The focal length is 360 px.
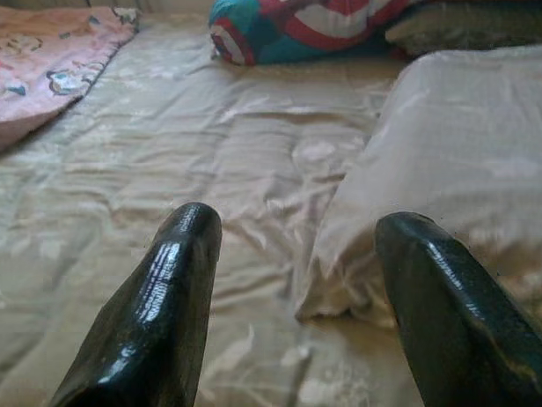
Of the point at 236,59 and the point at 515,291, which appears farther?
the point at 236,59

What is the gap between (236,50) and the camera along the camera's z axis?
35.11 inches

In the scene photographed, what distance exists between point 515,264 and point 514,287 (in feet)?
0.064

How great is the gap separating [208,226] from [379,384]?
0.297 meters

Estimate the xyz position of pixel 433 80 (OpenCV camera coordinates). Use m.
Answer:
(0.282, -0.214, 0.609)

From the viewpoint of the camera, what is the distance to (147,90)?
0.833m

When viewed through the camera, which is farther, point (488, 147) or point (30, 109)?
point (30, 109)

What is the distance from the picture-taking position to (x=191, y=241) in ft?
0.249

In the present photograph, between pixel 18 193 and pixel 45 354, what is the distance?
310 mm

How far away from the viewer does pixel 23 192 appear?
545 millimetres

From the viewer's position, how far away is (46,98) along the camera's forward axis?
76.7cm

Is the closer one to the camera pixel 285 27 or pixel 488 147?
pixel 488 147

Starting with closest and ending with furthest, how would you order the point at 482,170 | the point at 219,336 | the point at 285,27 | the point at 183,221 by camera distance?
1. the point at 183,221
2. the point at 219,336
3. the point at 482,170
4. the point at 285,27

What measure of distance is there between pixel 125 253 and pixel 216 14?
68.8 cm

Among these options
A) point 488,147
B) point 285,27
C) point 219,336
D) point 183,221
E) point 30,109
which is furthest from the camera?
point 285,27

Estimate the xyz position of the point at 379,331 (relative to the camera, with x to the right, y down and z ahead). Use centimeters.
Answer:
(10.8, 12.8, 35.0)

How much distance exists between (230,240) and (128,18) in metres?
1.045

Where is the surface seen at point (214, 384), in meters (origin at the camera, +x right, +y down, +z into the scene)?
(-0.052, 0.164, 0.316)

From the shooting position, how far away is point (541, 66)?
0.579 m

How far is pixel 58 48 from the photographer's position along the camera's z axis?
1008 mm

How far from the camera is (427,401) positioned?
78 mm

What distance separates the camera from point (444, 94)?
0.563 metres

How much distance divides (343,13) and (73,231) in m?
0.751
